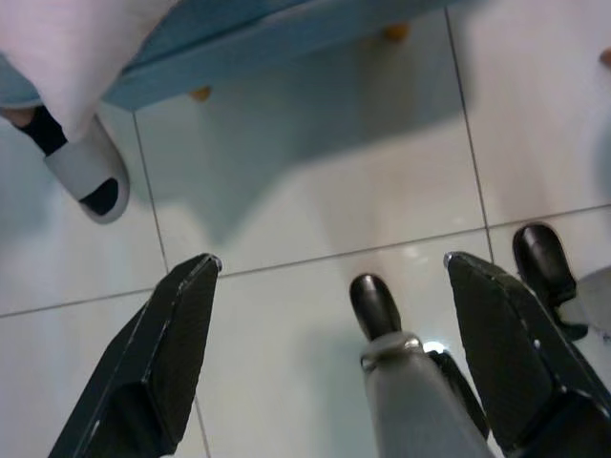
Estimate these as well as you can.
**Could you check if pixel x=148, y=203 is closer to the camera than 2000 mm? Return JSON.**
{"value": true}

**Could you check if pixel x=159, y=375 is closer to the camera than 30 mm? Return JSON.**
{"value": false}

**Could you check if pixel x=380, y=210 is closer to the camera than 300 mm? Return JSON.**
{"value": false}

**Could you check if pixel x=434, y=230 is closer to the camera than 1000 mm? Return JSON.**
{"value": true}

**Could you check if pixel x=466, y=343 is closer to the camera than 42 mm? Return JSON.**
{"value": false}

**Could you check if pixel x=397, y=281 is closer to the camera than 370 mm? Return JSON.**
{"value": false}

